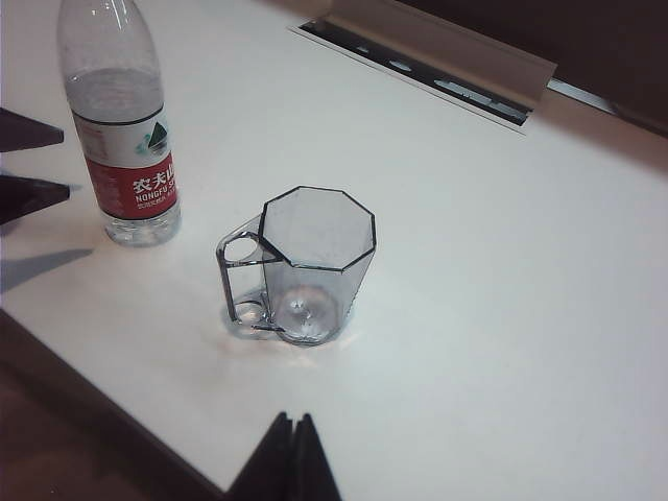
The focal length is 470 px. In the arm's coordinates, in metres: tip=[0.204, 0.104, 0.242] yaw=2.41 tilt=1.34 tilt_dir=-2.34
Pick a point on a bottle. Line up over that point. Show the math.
Bottle: at (110, 70)
Going straight down, the gripper lands: below the picture
Offset right in the picture ≈ -0.133 m
Offset up in the picture ≈ 0.247 m
Picture right, in the arm's axes = (cos(yaw), sin(yaw)) = (cos(2.41), sin(2.41)) = (-0.744, 0.668)
Picture up, in the arm's axes = (-sin(yaw), cos(yaw)) = (-0.668, -0.744)
Move = offset right × picture right + offset up × picture up = -0.133 × (-0.744, 0.668) + 0.247 × (-0.668, -0.744) = (-0.066, -0.273) m
New position = tip + move = (0.204, 0.104) + (-0.066, -0.273) = (0.138, -0.169) m
Length of the move = √((-0.066)² + (-0.273)²) = 0.281 m
Lined up to begin with (within 0.02 m)? 0.281 ≥ 0.02, so no
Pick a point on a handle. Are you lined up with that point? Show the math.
Handle: at (261, 256)
Going straight down, the gripper lands: below the picture
Offset right in the picture ≈ -0.024 m
Offset up in the picture ≈ 0.164 m
Picture right, in the arm's axes = (cos(yaw), sin(yaw)) = (cos(2.41), sin(2.41)) = (-0.744, 0.668)
Picture up, in the arm's axes = (-sin(yaw), cos(yaw)) = (-0.668, -0.744)
Move = offset right × picture right + offset up × picture up = -0.024 × (-0.744, 0.668) + 0.164 × (-0.668, -0.744) = (-0.092, -0.138) m
New position = tip + move = (0.204, 0.104) + (-0.092, -0.138) = (0.112, -0.034) m
Length of the move = √((-0.092)² + (-0.138)²) = 0.166 m
Lined up (within 0.02 m)? 0.166 ≥ 0.02, so no
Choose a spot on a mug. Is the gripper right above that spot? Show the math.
Mug: at (311, 234)
Going straight down, the gripper lands: below the picture
Offset right in the picture ≈ 0.008 m
Offset up in the picture ≈ 0.217 m
Picture right, in the arm's axes = (cos(yaw), sin(yaw)) = (cos(2.41), sin(2.41)) = (-0.744, 0.668)
Picture up, in the arm's axes = (-sin(yaw), cos(yaw)) = (-0.668, -0.744)
Move = offset right × picture right + offset up × picture up = 0.008 × (-0.744, 0.668) + 0.217 × (-0.668, -0.744) = (-0.151, -0.156) m
New position = tip + move = (0.204, 0.104) + (-0.151, -0.156) = (0.053, -0.052) m
Length of the move = √((-0.151)² + (-0.156)²) = 0.217 m
Lined up (within 0.02 m)? 0.217 ≥ 0.02, so no
